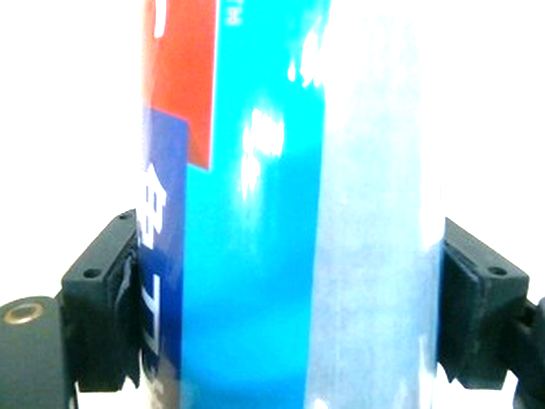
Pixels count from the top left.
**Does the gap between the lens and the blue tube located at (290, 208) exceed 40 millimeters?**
yes

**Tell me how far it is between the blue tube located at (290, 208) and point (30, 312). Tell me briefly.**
Close to 47 millimeters.

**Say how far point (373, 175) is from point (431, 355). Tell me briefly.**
About 35 millimeters, straight-line.

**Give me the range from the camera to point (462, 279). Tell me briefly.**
Roughly 76 millimeters from the viewpoint.

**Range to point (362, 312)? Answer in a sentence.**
The depth is 63 millimeters.

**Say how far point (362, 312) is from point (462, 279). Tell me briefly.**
About 25 millimeters, straight-line.

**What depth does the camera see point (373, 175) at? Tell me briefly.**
About 62 millimeters.

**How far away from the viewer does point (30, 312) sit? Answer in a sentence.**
Its depth is about 62 millimeters.

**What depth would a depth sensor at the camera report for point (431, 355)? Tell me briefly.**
Around 72 millimeters.

